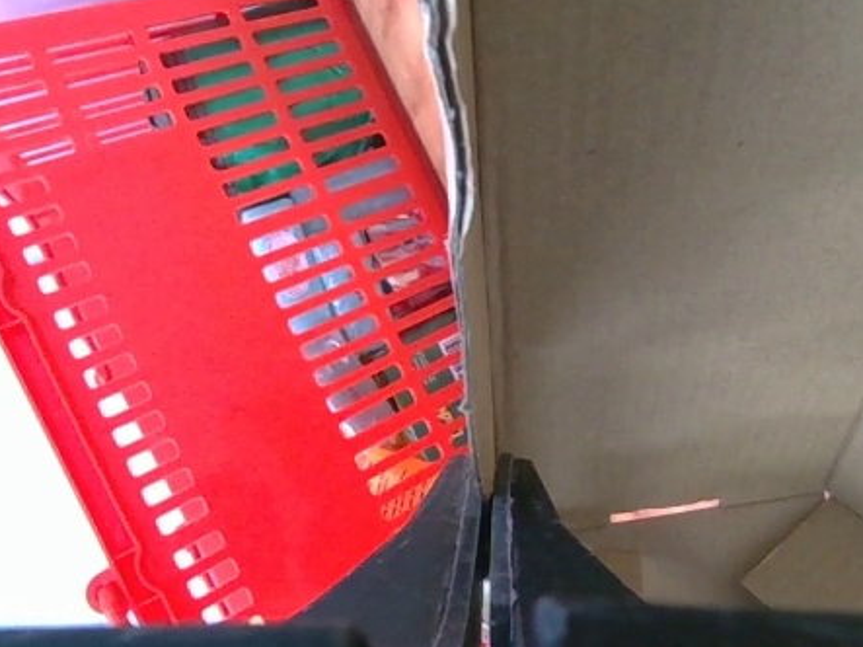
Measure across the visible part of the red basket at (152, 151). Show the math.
True span ≈ 23.1 cm
Edge pixels: (5, 348), (427, 166)
Span in the image = √((427 - 5)² + (348 - 166)²) = 460 px
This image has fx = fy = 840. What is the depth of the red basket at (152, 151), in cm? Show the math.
Distance = focal length · true span / span in the image = 840 · 23.1 / 460 = 42.2 cm
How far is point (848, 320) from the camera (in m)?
0.18
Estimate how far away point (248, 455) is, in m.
0.41
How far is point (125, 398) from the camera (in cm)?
39.6
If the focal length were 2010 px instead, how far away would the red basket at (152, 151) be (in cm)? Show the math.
Distance = focal length · true span / span in the image = 2010 · 23.1 / 460 = 100.9 cm
